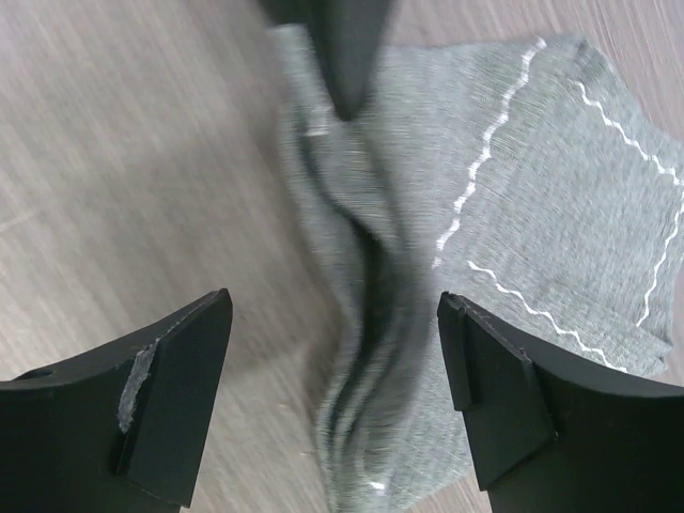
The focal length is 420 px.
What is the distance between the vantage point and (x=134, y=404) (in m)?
0.082

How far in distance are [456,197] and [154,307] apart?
0.162 metres

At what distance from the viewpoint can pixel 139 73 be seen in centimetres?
16.7

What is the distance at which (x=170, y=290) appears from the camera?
0.171 meters

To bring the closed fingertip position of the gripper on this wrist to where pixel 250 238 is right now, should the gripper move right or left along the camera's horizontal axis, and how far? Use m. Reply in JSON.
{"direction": "left", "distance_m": 0.038}

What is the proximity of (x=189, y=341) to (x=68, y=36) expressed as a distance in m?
0.132

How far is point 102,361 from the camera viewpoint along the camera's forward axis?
83mm

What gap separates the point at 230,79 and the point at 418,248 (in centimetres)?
11.0

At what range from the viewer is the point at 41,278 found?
15.3 cm

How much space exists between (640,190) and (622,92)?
0.233 ft

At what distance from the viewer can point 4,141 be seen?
0.149 metres

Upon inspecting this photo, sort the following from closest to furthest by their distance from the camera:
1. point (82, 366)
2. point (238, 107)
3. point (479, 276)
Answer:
point (82, 366) < point (238, 107) < point (479, 276)

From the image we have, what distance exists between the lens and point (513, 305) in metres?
0.247

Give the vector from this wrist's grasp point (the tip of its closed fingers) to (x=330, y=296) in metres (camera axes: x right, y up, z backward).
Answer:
(-0.003, -0.001, -0.051)

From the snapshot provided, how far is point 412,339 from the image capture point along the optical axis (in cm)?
17.9

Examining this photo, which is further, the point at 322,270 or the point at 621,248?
the point at 621,248

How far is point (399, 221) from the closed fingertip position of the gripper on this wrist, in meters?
0.040

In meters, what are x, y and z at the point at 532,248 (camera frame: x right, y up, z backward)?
(0.115, 0.005, -0.254)

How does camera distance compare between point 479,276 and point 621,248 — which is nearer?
point 479,276

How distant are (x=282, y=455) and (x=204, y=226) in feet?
0.357

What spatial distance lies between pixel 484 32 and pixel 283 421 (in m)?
0.239

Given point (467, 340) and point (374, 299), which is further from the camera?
point (374, 299)

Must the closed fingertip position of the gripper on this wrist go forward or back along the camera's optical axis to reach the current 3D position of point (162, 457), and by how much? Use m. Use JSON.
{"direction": "back", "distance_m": 0.054}

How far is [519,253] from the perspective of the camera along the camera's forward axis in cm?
25.0

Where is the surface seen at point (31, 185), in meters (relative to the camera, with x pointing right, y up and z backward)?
(-0.115, 0.026, -0.152)

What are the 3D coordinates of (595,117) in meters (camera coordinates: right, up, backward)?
(0.170, 0.094, -0.280)

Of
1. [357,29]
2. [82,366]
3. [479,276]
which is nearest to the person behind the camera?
[82,366]
